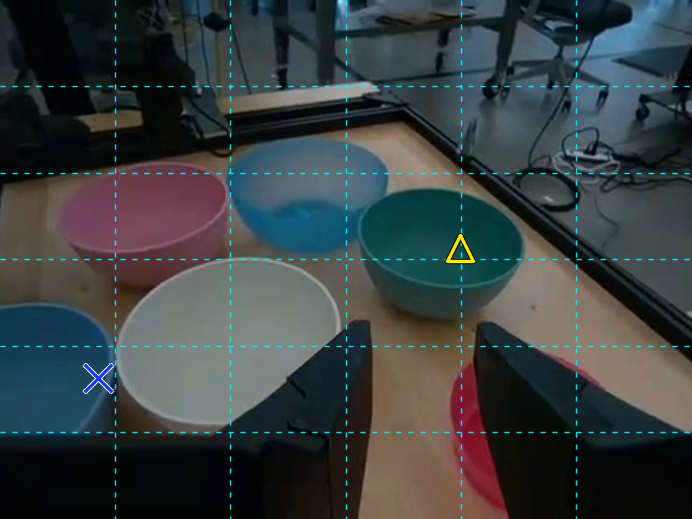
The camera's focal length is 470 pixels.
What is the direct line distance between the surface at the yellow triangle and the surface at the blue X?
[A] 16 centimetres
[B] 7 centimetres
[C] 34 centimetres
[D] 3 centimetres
[C] 34 centimetres
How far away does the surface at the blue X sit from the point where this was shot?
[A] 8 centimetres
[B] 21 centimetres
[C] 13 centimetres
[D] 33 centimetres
[D] 33 centimetres
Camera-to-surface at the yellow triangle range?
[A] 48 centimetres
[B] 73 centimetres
[A] 48 centimetres
